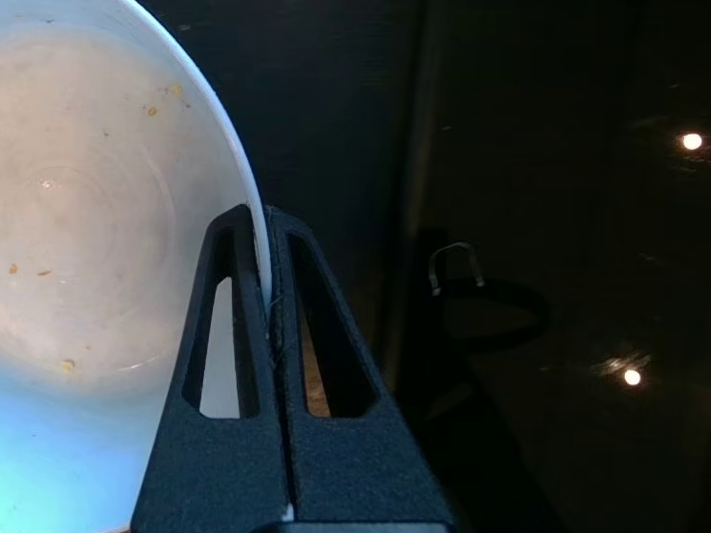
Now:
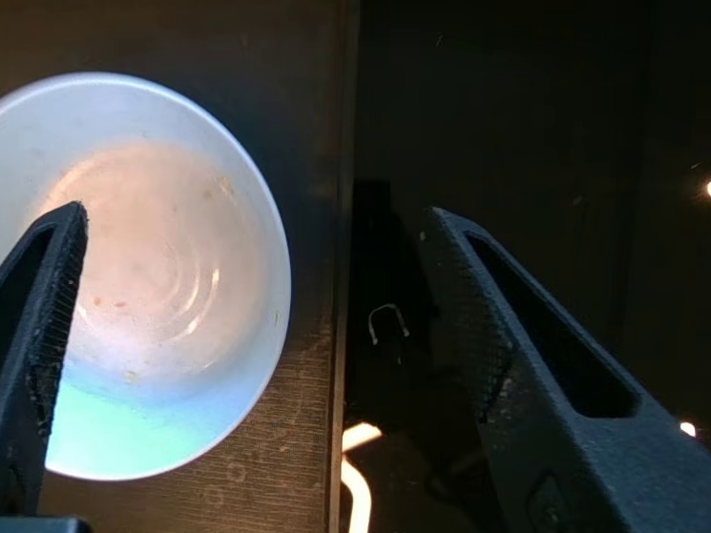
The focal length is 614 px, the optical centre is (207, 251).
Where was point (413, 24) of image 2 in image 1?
out of view
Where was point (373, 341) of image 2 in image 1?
[434, 292]
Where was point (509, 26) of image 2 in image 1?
out of view
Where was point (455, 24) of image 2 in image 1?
out of view
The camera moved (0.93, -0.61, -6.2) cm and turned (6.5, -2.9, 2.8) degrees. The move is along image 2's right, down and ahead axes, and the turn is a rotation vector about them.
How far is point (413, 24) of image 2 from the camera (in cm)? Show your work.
Same point in image 1: out of view, so can't triangulate
Depth ≈ 21.0 cm
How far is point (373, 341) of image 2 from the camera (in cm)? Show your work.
Same point in image 1: (434, 292)
Lens distortion: small
With the camera's turn undone = (434, 292) rotated by (-6.5, 2.9, -2.8) degrees = (477, 352)
Parallax in x = 477 - 373 = 104 px
Pixels from centre = 477 - 207 = 270 px
Depth = (focal length · move right - pixels from centre · move ahead) / parallax = (614 · 0.93 - 270 · (-6.2)) / 104 = (571.02 - (-1674)) / 104 = 2245.02 / 104 = 21.6 cm
